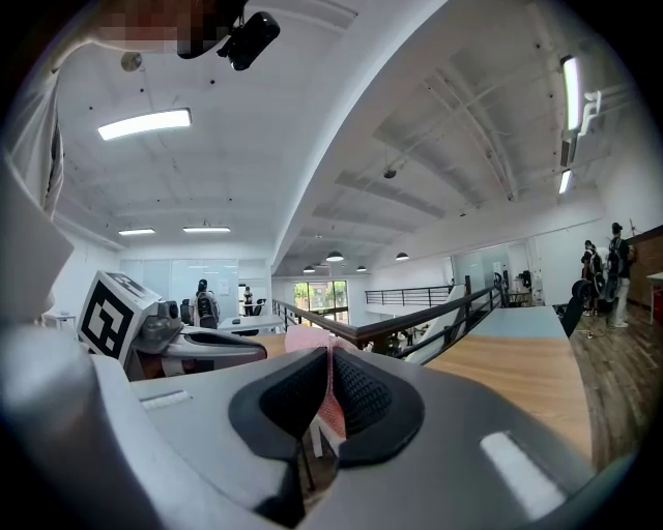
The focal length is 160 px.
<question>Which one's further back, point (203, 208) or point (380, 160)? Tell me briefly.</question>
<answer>Point (203, 208) is more distant.</answer>
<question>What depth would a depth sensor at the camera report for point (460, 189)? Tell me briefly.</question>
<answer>3.41 meters.</answer>
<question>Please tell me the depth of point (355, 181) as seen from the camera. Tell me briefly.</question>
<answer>The camera is 3.57 meters from point (355, 181).</answer>
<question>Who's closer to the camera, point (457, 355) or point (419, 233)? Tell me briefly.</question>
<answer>Going with point (457, 355).</answer>
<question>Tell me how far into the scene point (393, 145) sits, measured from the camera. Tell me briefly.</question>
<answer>Maybe 2.25 meters.</answer>
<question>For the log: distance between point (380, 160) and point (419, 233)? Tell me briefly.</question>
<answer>Just about 4.65 meters.</answer>
